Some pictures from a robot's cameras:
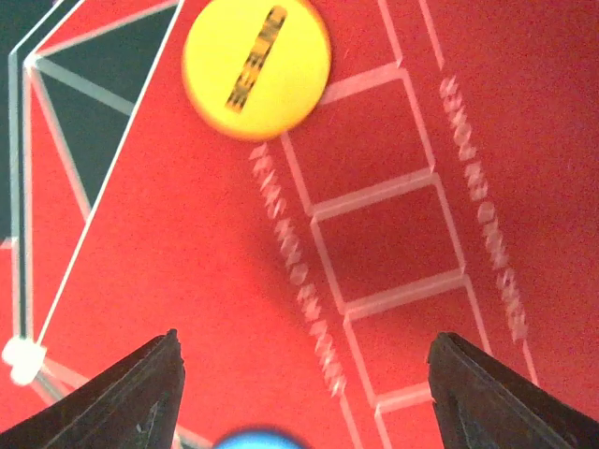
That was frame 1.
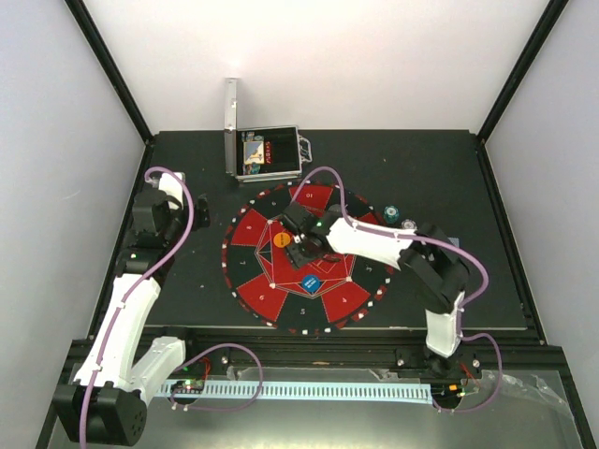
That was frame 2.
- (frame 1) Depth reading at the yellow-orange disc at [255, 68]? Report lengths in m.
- About 0.121 meters.
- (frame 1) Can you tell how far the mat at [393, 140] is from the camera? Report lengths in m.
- About 0.125 meters.
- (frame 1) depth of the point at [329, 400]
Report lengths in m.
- About 0.135 meters.
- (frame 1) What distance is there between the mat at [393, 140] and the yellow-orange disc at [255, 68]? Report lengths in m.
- About 0.052 meters.
